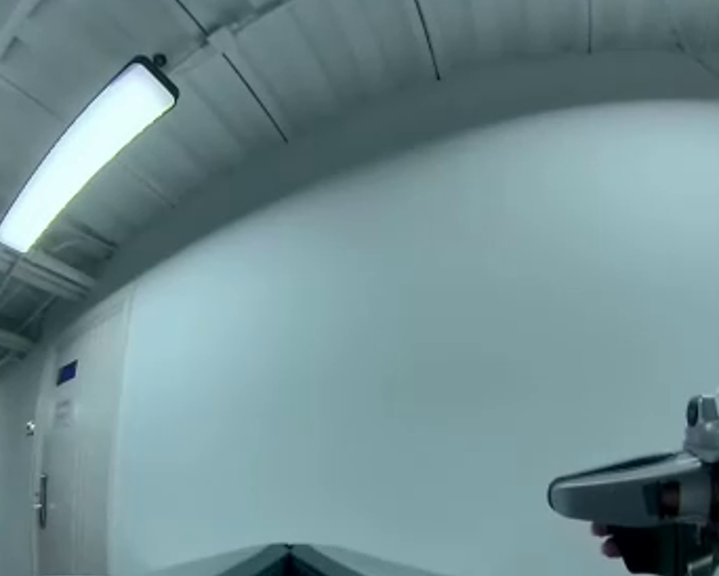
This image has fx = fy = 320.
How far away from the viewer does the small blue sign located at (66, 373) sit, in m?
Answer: 1.33
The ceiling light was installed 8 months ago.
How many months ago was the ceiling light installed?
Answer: 8 months ago
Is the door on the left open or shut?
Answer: The door on the left is shut.
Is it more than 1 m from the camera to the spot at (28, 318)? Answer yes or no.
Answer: yes
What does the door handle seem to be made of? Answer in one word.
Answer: Metal
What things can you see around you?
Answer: I can see a white wall, a door with a small blue sign and a handle, a ceiling light, ceiling beams, and part of a gripper-like device.
